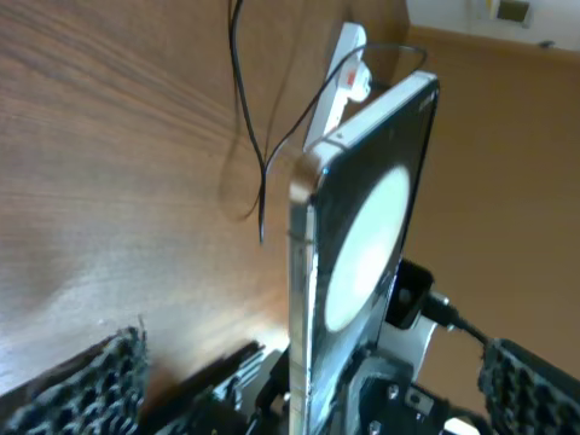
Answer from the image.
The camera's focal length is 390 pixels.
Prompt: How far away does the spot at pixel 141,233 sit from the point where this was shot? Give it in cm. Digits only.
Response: 35.0

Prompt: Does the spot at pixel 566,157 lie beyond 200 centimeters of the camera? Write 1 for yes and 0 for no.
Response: 0

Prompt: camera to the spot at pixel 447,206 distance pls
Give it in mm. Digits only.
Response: 894

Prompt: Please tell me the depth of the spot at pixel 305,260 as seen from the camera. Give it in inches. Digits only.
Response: 3.6

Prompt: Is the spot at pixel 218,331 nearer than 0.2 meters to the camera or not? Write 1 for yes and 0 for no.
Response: 0

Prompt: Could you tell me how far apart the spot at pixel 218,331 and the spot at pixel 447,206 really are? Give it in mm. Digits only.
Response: 610

